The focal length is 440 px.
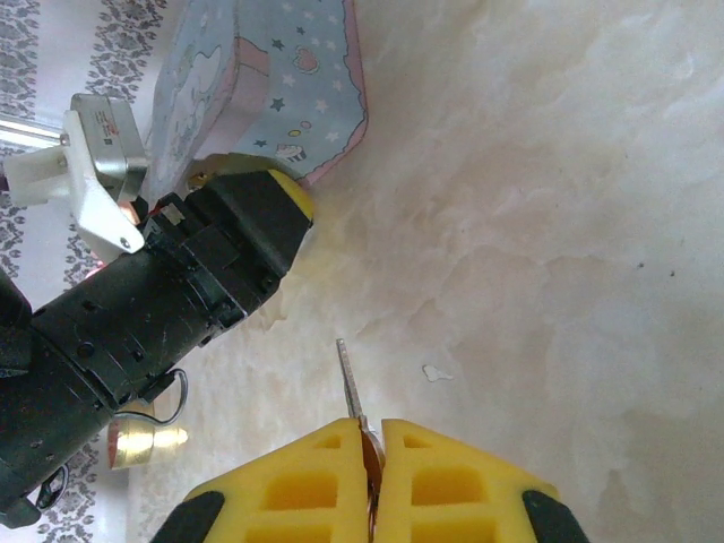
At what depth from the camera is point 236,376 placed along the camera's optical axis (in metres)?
0.35

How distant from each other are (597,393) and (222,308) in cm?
15.6

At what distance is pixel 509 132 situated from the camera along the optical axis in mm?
163

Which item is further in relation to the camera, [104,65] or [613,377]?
[104,65]

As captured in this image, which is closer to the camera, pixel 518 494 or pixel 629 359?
pixel 518 494

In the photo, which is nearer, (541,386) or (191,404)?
(541,386)

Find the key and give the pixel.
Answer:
(348,379)

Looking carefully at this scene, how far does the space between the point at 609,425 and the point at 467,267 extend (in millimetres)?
73

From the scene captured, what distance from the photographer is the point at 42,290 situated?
728 millimetres

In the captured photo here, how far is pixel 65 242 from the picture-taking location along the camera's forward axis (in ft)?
2.52

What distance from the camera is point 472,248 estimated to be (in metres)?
0.17

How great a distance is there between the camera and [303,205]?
0.23m

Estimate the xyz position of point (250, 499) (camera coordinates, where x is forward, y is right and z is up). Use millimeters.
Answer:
(63, -16, -33)

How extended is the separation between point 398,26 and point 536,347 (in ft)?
0.57

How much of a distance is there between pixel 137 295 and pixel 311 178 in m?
0.11

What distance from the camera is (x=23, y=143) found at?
753 mm

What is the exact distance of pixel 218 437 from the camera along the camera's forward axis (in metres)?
0.38

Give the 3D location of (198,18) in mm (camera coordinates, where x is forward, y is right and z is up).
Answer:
(236, -89, 137)
